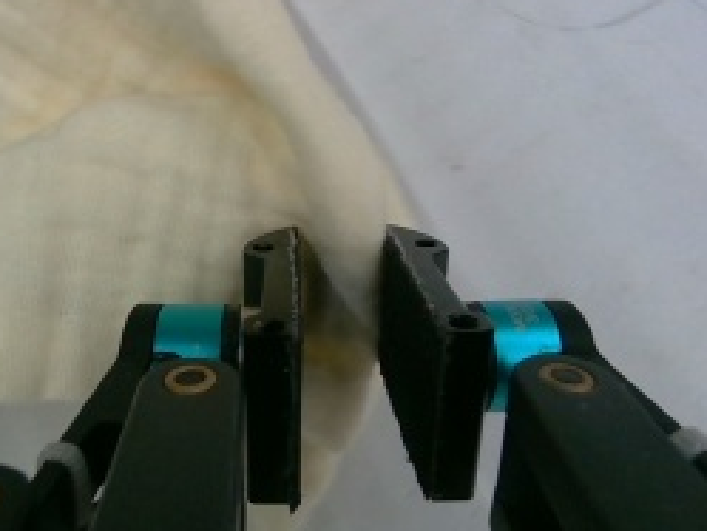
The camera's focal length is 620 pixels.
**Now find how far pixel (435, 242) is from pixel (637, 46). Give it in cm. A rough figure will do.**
9 cm

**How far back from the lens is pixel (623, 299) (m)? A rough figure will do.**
0.13 m

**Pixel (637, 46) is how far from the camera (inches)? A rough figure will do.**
6 in

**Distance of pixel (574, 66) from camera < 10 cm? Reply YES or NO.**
NO

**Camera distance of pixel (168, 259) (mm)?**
113 mm

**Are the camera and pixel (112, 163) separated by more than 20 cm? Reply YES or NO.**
NO

